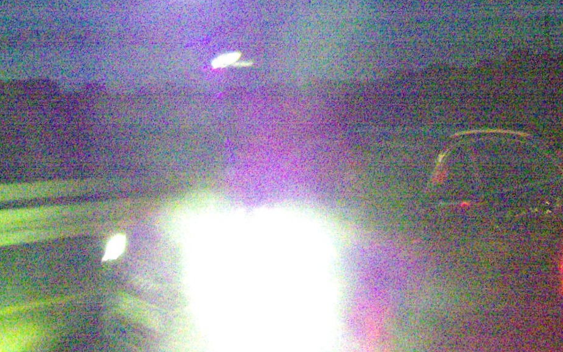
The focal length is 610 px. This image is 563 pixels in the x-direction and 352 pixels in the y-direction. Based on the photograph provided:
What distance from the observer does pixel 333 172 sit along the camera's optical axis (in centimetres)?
513

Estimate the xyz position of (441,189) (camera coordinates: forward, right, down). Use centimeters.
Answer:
(457, 114, 8)

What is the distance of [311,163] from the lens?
17.2 ft

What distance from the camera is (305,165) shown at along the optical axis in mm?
5142

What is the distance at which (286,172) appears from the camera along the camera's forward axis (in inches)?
202

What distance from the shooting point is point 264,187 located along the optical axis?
4.72 meters

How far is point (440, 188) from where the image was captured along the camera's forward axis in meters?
5.05

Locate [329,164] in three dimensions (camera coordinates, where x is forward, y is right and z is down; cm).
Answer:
(481, 36, -9)

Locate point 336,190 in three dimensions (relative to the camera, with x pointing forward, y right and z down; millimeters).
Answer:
(5537, 477, 111)

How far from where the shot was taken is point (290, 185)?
4.66 metres

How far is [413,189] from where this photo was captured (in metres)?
4.92

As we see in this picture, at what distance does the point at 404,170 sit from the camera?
20.1 feet
